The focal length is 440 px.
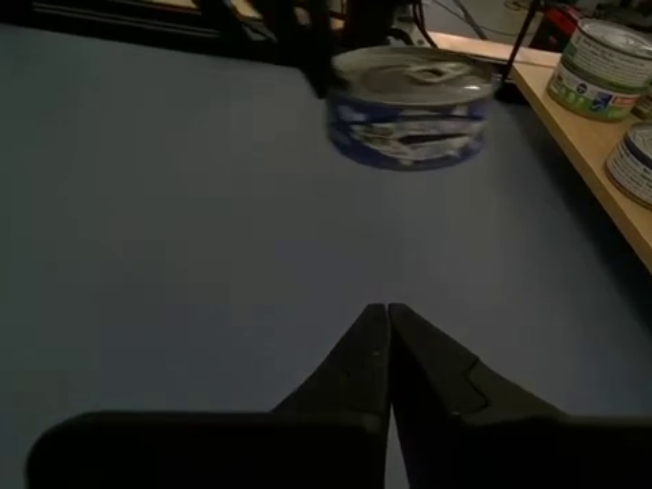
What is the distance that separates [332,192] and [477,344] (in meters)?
0.155

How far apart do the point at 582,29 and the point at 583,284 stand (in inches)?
9.86

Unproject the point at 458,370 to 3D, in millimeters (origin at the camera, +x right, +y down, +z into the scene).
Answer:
(21, 20, 69)

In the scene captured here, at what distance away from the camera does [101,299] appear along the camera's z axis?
247 mm

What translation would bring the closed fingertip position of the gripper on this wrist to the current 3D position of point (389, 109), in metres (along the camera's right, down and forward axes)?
(0.012, -0.077, 0.079)

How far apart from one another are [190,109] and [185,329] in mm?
226

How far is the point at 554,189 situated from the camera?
39.9cm

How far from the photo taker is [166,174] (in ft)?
1.072

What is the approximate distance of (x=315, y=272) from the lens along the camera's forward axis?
285 millimetres

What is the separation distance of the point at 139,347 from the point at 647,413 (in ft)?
0.953

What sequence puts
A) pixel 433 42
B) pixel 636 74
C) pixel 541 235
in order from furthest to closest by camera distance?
1. pixel 433 42
2. pixel 636 74
3. pixel 541 235

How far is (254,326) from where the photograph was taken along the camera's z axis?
0.250m

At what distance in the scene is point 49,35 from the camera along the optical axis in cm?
43.9

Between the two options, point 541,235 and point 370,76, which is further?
point 541,235

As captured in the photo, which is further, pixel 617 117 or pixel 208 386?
pixel 617 117

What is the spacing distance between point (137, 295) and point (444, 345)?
0.216 m

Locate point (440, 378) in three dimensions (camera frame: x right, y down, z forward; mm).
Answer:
(18, 20, 66)

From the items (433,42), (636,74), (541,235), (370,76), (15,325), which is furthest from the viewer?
(433,42)

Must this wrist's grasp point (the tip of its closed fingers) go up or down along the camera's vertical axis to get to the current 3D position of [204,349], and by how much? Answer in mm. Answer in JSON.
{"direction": "down", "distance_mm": 37}

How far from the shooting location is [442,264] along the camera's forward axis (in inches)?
12.14

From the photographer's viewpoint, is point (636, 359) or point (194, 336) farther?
point (636, 359)

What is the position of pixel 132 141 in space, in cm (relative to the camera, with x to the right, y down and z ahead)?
(-14.9, -7.9, 34.7)

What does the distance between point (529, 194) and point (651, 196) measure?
0.306 ft

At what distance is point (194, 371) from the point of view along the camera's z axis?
22.7cm

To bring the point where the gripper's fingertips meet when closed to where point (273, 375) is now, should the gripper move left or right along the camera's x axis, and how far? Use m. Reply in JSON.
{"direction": "left", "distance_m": 0.042}

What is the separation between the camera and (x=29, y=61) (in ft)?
1.315

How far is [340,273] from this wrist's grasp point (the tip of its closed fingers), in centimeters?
17.9
